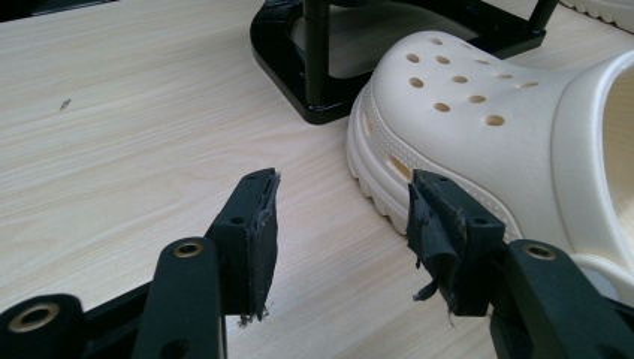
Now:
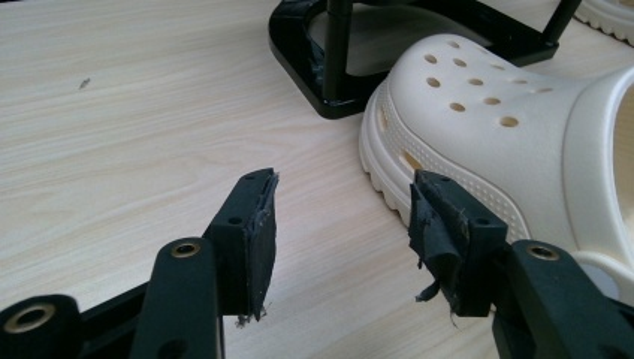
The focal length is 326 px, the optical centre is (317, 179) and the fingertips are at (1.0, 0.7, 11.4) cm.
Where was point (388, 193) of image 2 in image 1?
[377, 199]
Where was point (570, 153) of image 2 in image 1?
[559, 151]
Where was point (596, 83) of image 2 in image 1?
[582, 75]
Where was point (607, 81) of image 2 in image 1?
[593, 73]
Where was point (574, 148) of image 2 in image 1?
[563, 146]
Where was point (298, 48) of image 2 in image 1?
[281, 53]
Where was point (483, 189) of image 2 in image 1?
[473, 192]
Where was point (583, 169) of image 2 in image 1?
[574, 168]
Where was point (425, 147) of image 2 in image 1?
[411, 150]
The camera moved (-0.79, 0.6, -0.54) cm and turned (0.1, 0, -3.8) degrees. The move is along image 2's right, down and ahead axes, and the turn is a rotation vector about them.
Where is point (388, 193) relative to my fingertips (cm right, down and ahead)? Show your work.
In image 1: (377, 199)
Lens distortion: small
Without the rotation = (377, 199) rotated by (-0.1, 0, 3.8) degrees = (376, 204)
Disparity in x = 376 - 388 = -12 px
Pixels from centre = 376 - 317 = 59 px
Depth = (focal length * move right - pixels from centre * move ahead) / disparity = (326 * (-0.79) - 59 * (-0.54)) / (-12) = (-257.54 - (-31.86)) / (-12) = -225.68 / (-12) = 18.8 cm
Right of the camera = (x - centre x) * depth / focal length = (388 - 317) * 18.8 / 326 = 4.1 cm
Down from the camera = (y - centre y) * depth / focal length = (193 - 179) * 18.8 / 326 = 0.8 cm
From the fingertips = (right, down, depth) - fingertips = (4.1, 0.8, 18.8) - (1.0, 0.7, 11.4) = (3.1, 0.1, 7.4) cm
Between the fingers? no
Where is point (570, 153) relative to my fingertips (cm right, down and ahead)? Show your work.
In image 1: (559, 151)
Lens distortion: small
Without the rotation = (559, 151) rotated by (-0.1, 0, 3.8) degrees = (560, 168)
Disparity in y = 168 - 153 = 15 px
Pixels from centre = 168 - 179 = -11 px
Depth = (focal length * move down - pixels from centre * move ahead) / disparity = (326 * 0.6 - (-11) * (-0.54)) / 15 = (195.6 - 5.94) / 15 = 189.66 / 15 = 12.6 cm
Right of the camera = (x - centre x) * depth / focal length = (570 - 317) * 12.6 / 326 = 9.8 cm
Down from the camera = (y - centre y) * depth / focal length = (153 - 179) * 12.6 / 326 = -1.0 cm
From the fingertips = (right, down, depth) - fingertips = (9.8, -1.0, 12.6) - (1.0, 0.7, 11.4) = (8.8, -1.7, 1.2) cm
Between the fingers? no
